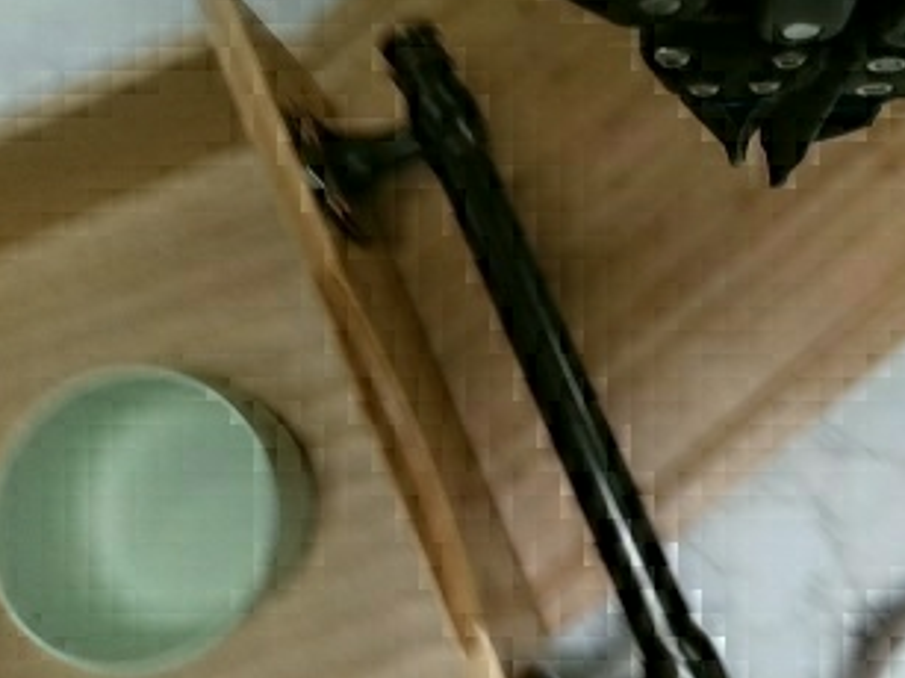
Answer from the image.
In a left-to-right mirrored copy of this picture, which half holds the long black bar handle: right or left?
left
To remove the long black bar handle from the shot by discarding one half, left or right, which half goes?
right
